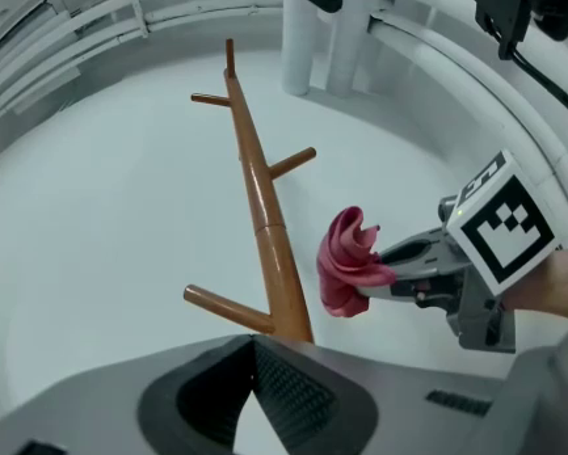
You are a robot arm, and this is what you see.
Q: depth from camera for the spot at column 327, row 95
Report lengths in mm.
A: 794
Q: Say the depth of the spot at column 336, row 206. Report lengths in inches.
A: 20.4
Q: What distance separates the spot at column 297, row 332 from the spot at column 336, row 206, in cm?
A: 41.7
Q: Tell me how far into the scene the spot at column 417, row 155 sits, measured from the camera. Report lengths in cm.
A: 66.5
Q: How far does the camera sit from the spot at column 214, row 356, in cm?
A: 7.5
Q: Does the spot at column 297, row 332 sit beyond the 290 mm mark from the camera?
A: No.
